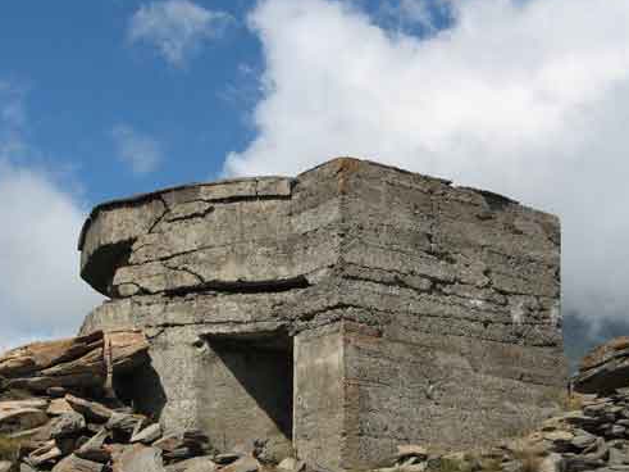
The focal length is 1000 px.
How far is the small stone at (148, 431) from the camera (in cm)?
1196.1
